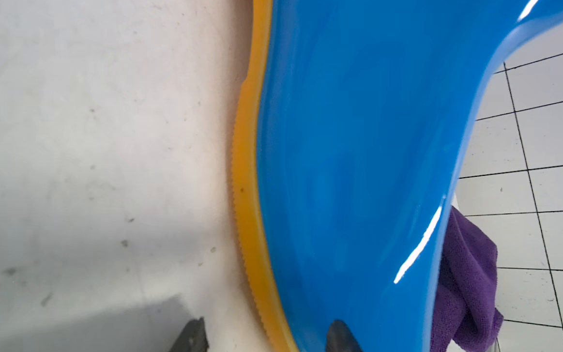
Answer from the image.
Compute the norm of the vector from the purple cloth at (468, 290) to the orange sole at (248, 159). Measure in centimeters. Answer in JSON.
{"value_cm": 22.6}
Of the purple cloth at (468, 290) and the point at (186, 204), which has the smaller depth? Answer in JSON.
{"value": "point at (186, 204)"}
For the orange sole at (248, 159) and the point at (127, 257), which is farther from the camera? Answer in JSON.
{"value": "orange sole at (248, 159)"}
